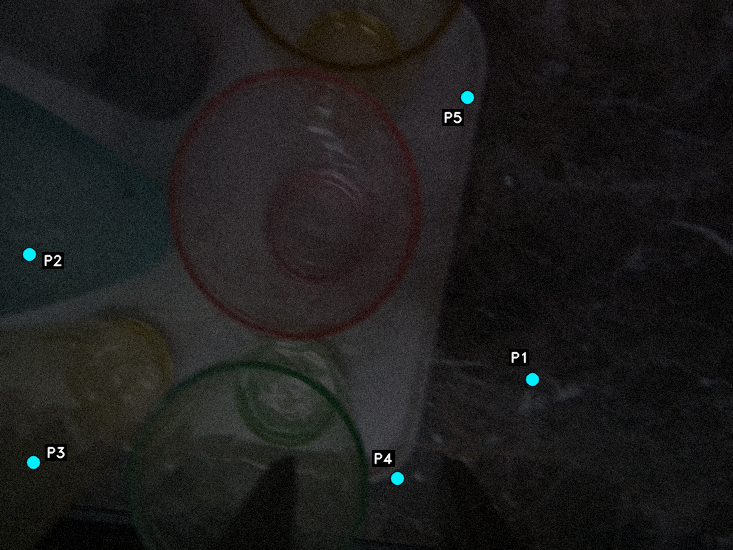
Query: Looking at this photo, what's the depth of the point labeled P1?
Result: 224 mm
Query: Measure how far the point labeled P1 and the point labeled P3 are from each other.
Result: 247 mm
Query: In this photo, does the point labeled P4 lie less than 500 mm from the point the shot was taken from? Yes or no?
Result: yes
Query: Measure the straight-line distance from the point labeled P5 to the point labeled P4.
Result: 226 mm
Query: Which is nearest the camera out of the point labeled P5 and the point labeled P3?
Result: the point labeled P3
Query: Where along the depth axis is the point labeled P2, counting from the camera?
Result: 98 mm
